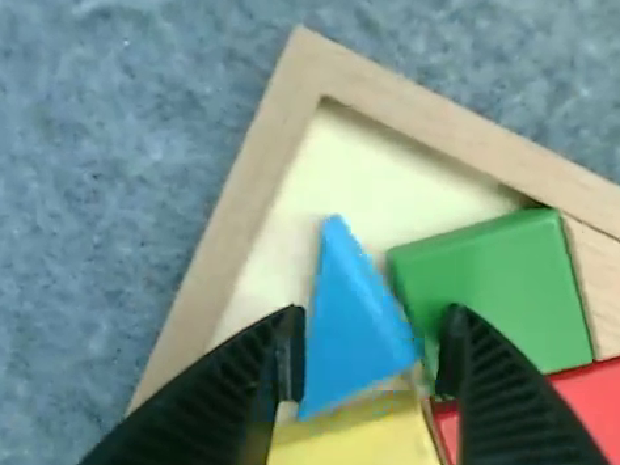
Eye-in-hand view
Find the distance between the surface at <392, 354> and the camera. Measured from the camera, the surface at <392, 354> is 12.4 centimeters away.
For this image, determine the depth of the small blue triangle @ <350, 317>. The depth of the small blue triangle @ <350, 317> is 12.4 centimeters.
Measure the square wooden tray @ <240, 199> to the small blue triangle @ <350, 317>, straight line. The square wooden tray @ <240, 199> and the small blue triangle @ <350, 317> sit about 3.3 centimeters from each other.
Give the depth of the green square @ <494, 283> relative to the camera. In camera coordinates, the green square @ <494, 283> has a depth of 11.9 centimeters.
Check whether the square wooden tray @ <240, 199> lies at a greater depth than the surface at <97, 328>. No.
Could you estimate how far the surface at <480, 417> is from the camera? Relative to the camera, the surface at <480, 417> sits at a depth of 9.1 centimeters.
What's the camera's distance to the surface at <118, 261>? The surface at <118, 261> lies at roughly 13.6 centimeters from the camera.
